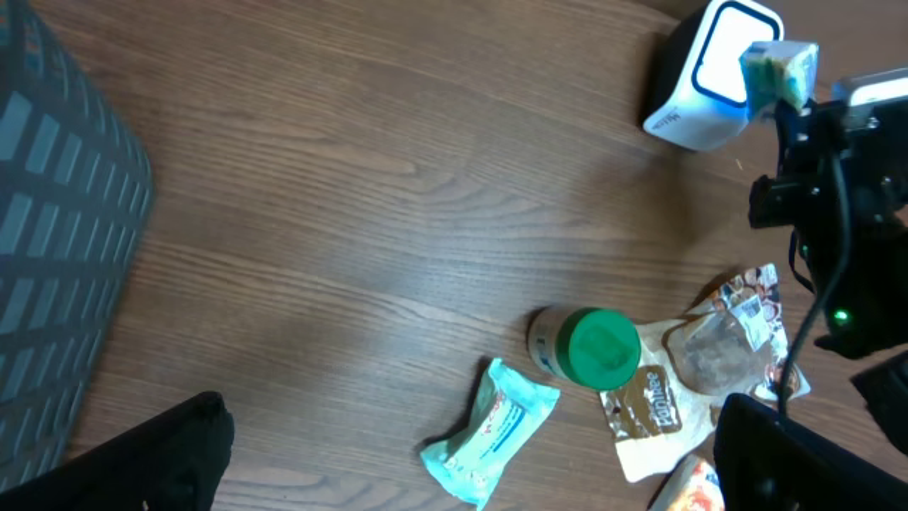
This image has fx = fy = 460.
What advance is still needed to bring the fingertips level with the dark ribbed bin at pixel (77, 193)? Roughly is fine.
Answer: 17 cm
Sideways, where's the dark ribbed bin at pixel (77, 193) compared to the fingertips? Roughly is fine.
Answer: Left by 21 cm
